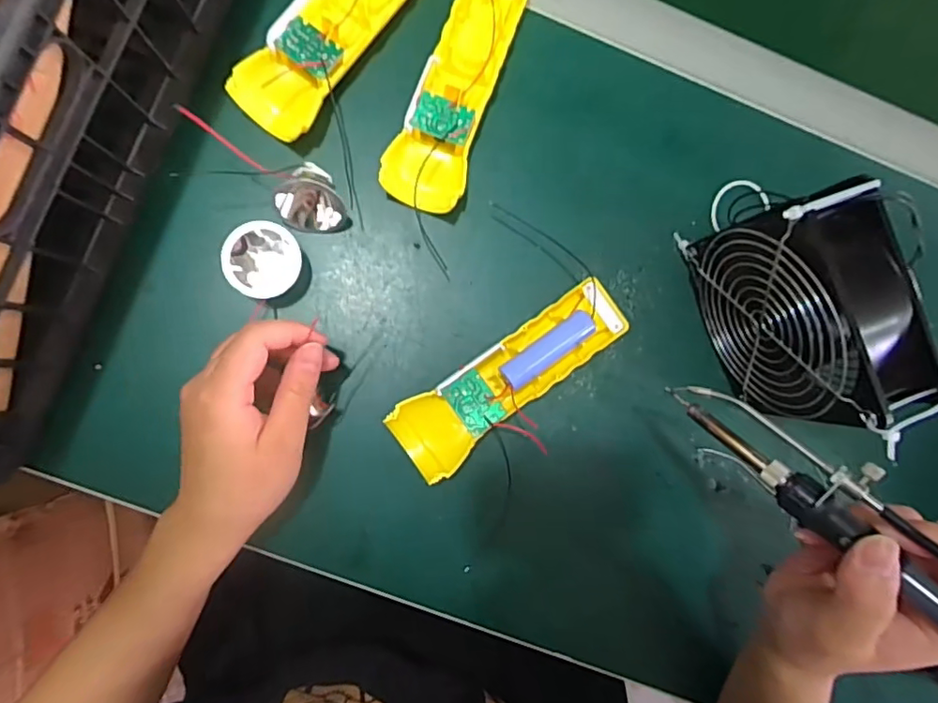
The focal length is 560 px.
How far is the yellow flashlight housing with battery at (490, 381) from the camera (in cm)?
35.9
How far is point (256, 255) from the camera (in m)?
0.329
